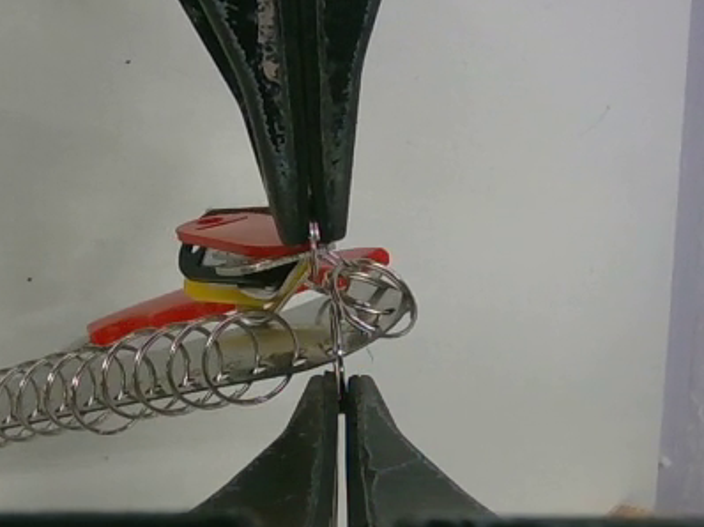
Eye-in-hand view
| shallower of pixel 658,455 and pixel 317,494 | Pixel 317,494 |
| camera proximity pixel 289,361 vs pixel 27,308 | Pixel 289,361 |
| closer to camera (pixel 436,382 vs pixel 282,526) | Pixel 282,526 |
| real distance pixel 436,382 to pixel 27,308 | 23.8 centimetres |
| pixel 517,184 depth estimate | 46.9 centimetres |
